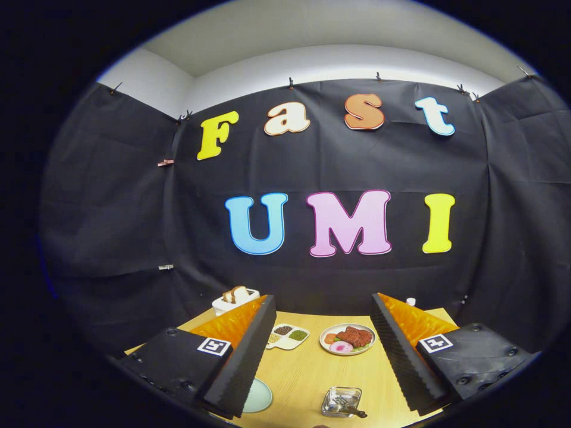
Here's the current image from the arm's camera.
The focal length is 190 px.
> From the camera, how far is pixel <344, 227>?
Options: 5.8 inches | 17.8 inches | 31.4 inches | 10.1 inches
31.4 inches
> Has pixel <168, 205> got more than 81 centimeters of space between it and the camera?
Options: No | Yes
Yes
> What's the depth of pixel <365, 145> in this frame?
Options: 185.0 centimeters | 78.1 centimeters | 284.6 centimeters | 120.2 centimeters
78.1 centimeters
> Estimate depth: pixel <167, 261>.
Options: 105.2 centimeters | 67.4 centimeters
105.2 centimeters
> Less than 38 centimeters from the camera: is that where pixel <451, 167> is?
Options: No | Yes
No
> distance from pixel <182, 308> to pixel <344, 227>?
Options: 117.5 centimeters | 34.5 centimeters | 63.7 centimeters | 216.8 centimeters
117.5 centimeters
